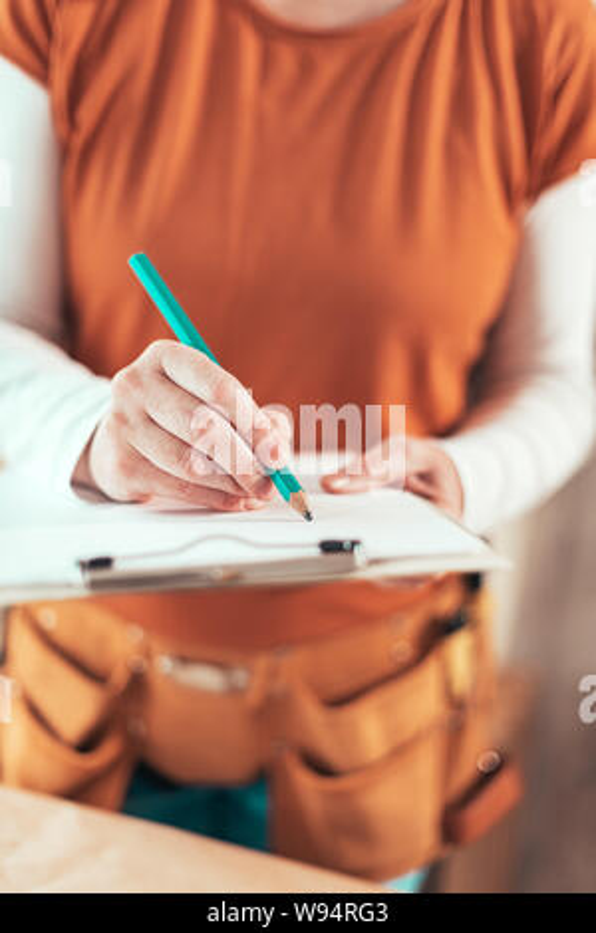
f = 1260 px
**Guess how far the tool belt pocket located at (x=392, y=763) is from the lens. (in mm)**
835 mm

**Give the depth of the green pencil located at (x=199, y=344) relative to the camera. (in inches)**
25.3 in

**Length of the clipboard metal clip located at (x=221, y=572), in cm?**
13.8 cm

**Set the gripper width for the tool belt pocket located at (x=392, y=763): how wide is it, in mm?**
180 mm

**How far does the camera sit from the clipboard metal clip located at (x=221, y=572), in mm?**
611 mm

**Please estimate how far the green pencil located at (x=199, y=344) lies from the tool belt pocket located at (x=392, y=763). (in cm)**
34.1 cm

